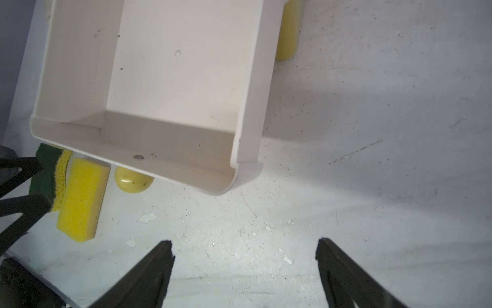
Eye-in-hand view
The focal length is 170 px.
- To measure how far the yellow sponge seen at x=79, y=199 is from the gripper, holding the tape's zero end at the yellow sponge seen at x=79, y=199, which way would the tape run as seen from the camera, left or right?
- right
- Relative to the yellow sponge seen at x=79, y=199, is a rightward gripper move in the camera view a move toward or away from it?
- away from
